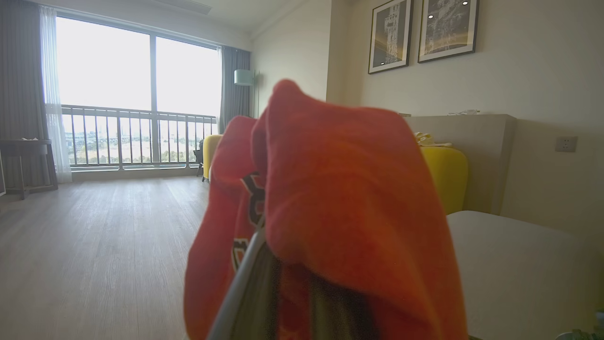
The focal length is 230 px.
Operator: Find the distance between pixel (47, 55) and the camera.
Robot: 2.32 metres.
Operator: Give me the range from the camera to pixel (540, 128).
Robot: 1.28 metres.
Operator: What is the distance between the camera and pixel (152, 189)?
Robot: 2.48 metres.
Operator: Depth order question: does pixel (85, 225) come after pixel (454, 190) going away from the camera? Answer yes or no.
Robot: Yes.
